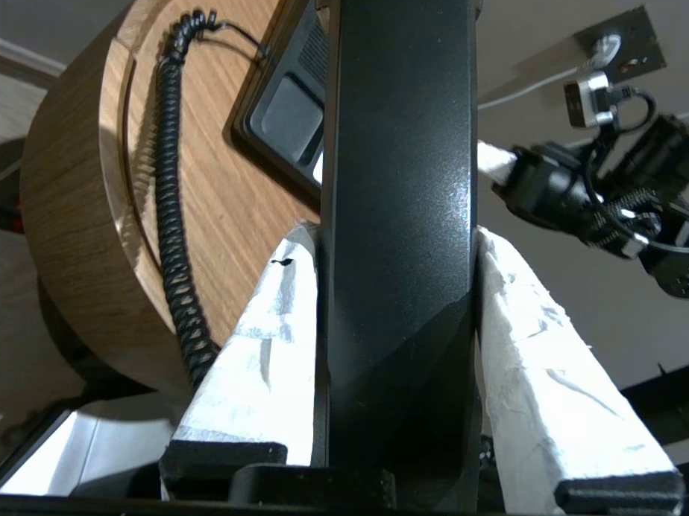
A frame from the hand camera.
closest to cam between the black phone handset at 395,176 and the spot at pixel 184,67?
black phone handset at 395,176
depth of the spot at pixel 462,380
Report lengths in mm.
94
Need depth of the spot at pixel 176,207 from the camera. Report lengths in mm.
300
